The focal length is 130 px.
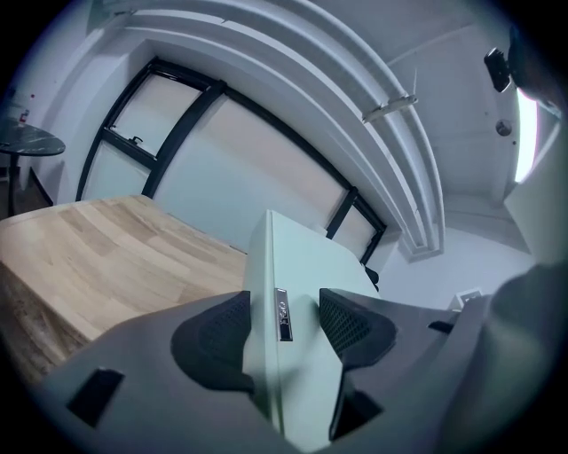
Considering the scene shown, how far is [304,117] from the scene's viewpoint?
0.800 metres

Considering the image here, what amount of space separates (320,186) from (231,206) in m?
0.846

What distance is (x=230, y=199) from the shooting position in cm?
102.3

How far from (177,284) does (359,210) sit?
1662mm

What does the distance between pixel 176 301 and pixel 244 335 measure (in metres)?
0.295

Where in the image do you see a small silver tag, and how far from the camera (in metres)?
(282, 315), 0.081 metres

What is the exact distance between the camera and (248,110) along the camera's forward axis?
889mm

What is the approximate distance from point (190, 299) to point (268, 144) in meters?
1.149

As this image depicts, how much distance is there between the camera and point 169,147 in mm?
721

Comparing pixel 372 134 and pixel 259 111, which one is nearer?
pixel 372 134

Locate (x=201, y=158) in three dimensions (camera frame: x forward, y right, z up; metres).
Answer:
(0.879, -0.635, 0.535)

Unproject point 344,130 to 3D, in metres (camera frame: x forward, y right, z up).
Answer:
(0.892, 0.493, 0.780)

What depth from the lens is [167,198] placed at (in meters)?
0.854

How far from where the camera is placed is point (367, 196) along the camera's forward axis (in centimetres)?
128.1

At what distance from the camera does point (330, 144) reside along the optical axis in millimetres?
922

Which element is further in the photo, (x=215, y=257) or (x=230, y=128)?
(x=230, y=128)

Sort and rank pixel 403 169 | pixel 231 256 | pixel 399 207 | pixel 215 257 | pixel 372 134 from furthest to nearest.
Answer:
1. pixel 399 207
2. pixel 403 169
3. pixel 372 134
4. pixel 231 256
5. pixel 215 257

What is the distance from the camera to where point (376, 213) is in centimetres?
148.6
